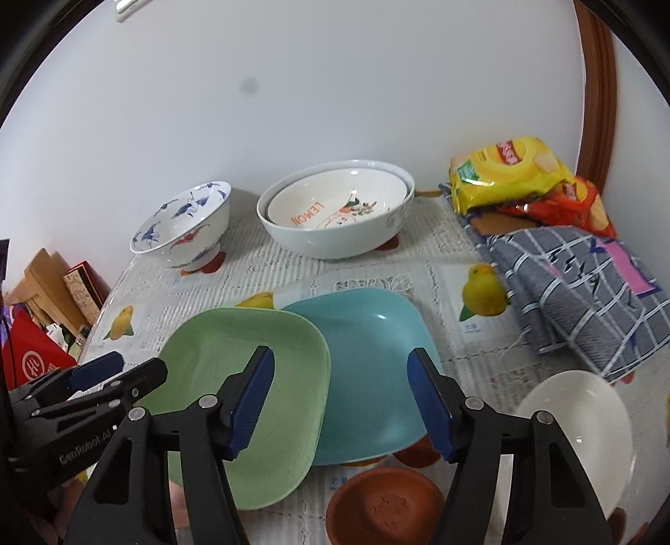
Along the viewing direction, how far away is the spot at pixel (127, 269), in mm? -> 389
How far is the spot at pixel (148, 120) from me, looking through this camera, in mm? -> 279
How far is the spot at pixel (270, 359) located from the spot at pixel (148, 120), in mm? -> 470
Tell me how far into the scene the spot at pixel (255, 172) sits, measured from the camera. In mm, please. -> 379
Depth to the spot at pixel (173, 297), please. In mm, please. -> 305
